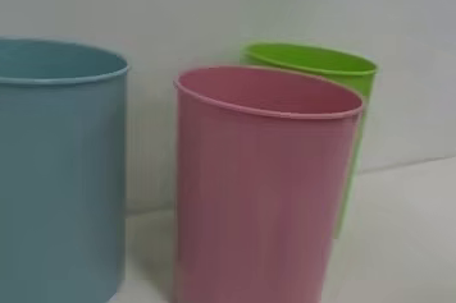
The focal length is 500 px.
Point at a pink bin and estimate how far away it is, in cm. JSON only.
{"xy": [261, 179], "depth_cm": 38.7}
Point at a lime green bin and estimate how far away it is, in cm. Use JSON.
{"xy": [359, 74], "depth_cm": 55.5}
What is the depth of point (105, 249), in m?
0.467
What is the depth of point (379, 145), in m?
0.893
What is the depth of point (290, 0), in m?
0.656
